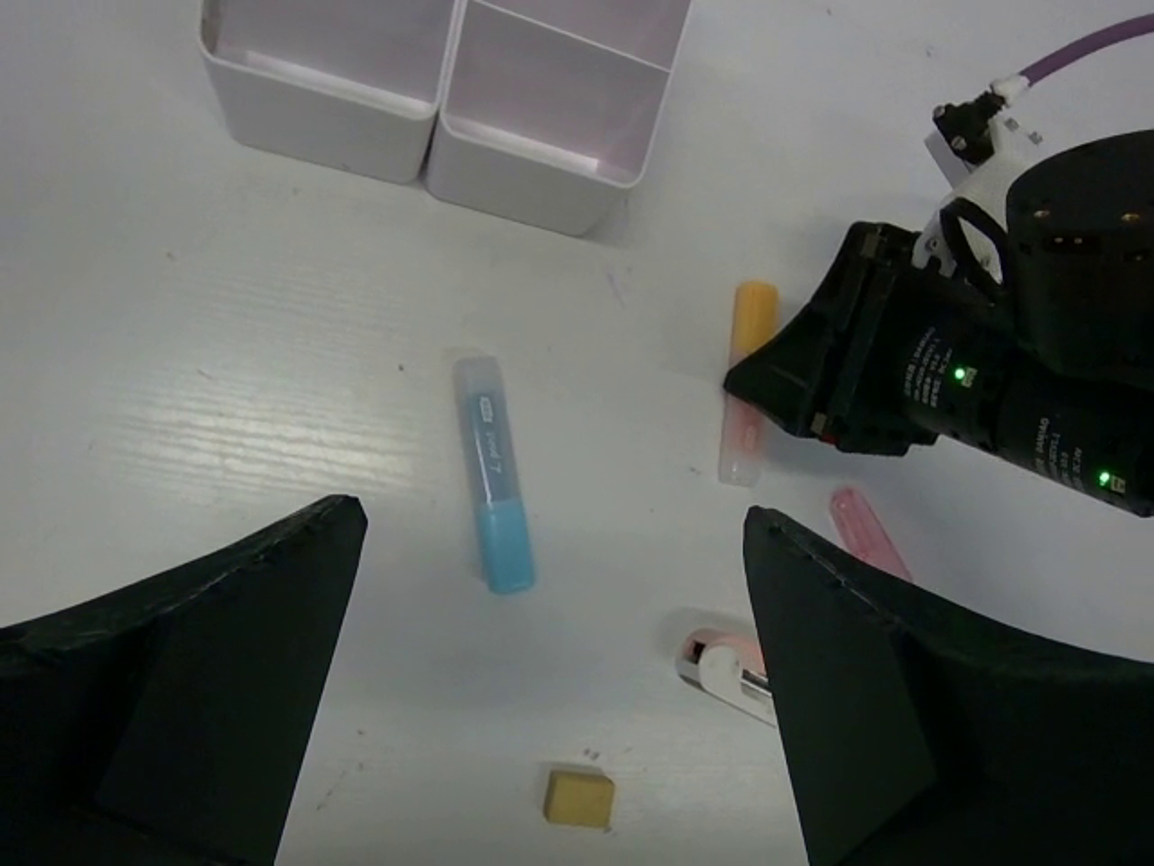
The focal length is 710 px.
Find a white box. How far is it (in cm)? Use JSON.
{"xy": [559, 82], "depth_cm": 32.5}
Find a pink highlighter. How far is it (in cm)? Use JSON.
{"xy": [859, 527], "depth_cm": 42.1}
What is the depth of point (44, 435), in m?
0.303
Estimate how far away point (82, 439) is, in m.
0.308
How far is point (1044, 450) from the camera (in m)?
0.245
